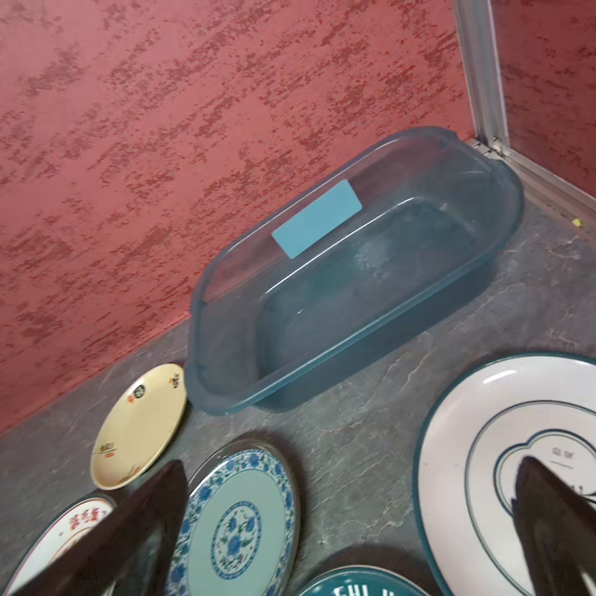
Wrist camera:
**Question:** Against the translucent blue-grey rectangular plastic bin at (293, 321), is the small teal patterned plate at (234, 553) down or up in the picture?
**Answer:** Down.

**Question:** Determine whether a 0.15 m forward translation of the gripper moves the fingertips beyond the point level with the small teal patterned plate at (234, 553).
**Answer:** Yes.

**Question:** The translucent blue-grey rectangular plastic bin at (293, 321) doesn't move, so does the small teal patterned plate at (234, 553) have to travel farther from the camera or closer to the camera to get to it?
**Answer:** Farther.

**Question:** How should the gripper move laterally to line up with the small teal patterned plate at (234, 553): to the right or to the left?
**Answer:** Left.

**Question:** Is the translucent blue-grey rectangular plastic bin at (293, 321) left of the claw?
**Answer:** Yes.

